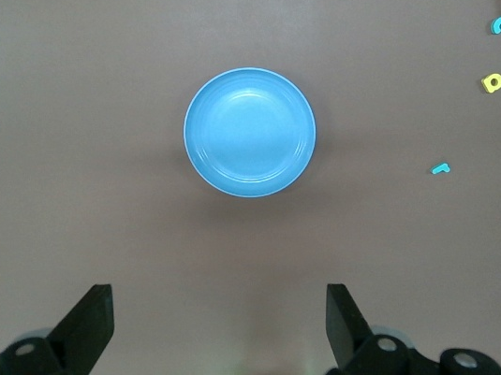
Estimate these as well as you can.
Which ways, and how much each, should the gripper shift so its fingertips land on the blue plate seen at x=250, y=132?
20 millimeters to the right, 62 millimeters up, 404 millimeters forward.

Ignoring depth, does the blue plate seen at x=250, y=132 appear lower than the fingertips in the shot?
No.

